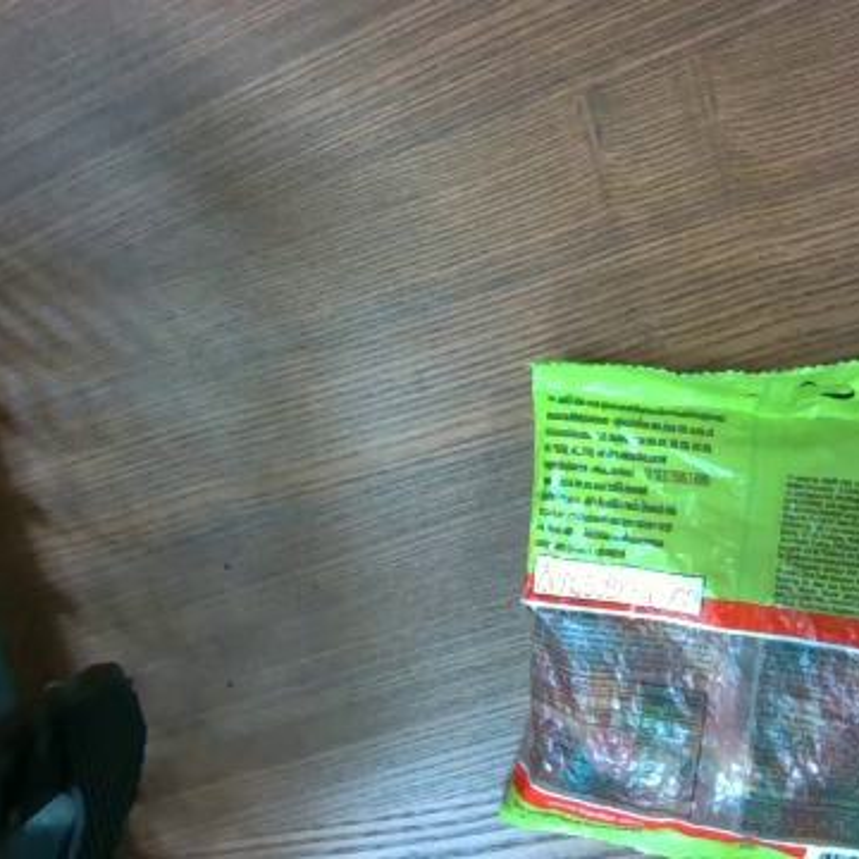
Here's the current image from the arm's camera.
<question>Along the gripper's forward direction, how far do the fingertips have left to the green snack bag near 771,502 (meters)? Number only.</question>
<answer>0.118</answer>
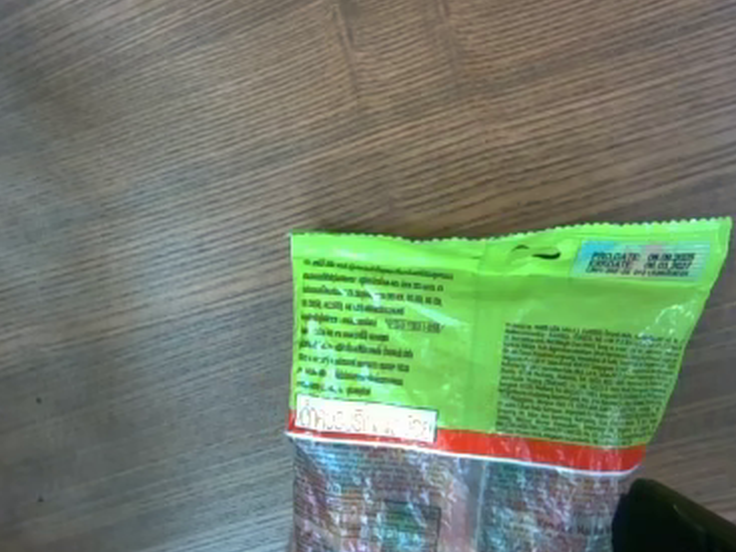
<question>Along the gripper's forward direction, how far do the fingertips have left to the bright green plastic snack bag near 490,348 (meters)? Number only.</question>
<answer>0.118</answer>
